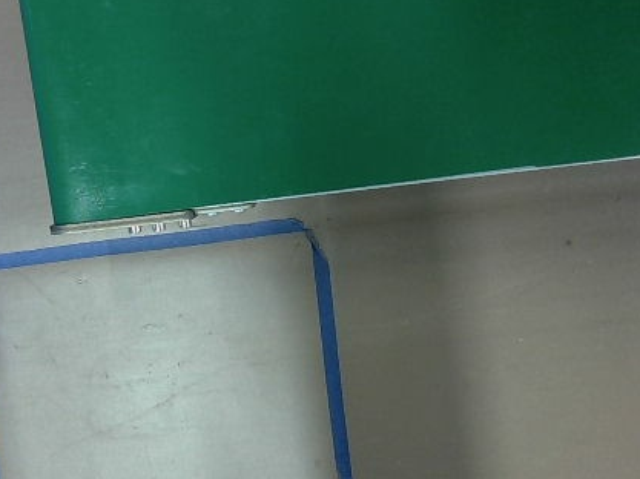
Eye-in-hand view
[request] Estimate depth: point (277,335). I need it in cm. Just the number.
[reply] 47.0
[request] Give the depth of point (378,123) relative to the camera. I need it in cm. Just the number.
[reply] 39.0
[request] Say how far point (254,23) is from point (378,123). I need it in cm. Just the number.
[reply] 8.5
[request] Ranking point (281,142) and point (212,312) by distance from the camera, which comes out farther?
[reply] point (212,312)
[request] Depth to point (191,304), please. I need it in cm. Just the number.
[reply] 46.3
